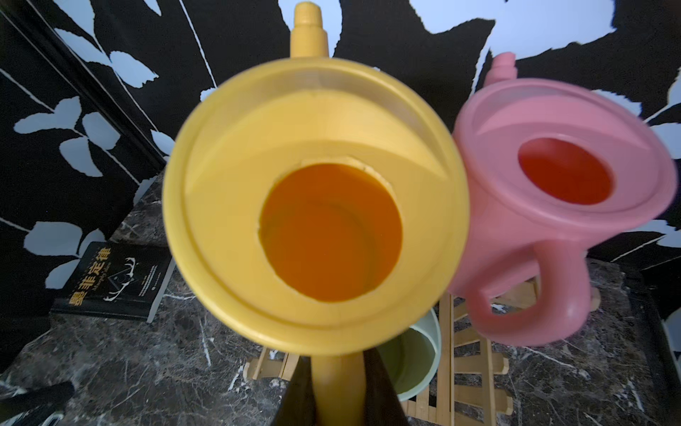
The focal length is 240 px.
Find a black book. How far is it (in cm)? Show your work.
Pixel: (117, 284)
Edges: (110, 317), (118, 243)
Span in the image = √((118 - 110)² + (317 - 243)²) = 74 px
True span ≈ 15.2 cm
Distance = focal length · true span / span in the image = 240 · 15.2 / 74 = 49.3 cm
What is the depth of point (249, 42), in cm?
35.0
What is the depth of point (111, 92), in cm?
51.6
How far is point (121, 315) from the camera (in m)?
0.465
